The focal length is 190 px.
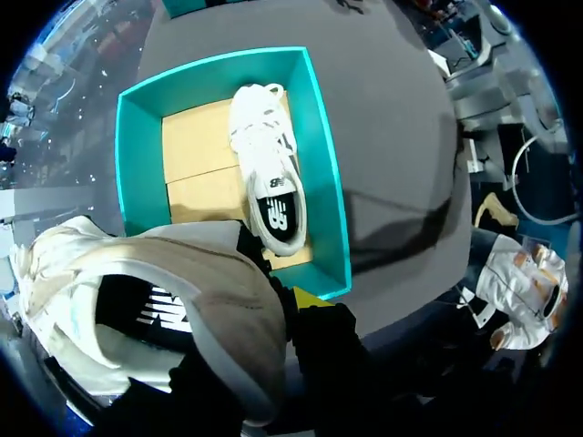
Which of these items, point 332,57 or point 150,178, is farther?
point 332,57

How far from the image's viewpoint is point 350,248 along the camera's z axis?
0.399 meters

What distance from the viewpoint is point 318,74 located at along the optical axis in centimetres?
34.1

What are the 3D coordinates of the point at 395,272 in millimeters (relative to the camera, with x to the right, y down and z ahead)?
(287, 142, 427)

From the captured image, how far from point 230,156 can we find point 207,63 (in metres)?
0.179

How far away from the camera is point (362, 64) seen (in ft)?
1.140

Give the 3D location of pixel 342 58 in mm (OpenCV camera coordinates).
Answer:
(141, -394, 340)

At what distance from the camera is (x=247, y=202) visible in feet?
1.154

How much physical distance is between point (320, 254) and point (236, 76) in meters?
0.342

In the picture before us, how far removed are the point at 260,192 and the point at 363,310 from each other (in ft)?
1.317

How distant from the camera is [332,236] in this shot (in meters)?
0.270

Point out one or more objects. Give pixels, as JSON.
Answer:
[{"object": "lifted shoe", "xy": [156, 282]}]

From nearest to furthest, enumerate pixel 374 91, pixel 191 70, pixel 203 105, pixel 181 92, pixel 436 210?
pixel 191 70 → pixel 181 92 → pixel 203 105 → pixel 374 91 → pixel 436 210

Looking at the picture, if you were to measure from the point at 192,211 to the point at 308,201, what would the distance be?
0.218 metres

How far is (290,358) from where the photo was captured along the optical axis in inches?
16.58

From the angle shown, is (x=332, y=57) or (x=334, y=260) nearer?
(x=334, y=260)

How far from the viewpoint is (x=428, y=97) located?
382 mm

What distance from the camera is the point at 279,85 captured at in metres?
0.299
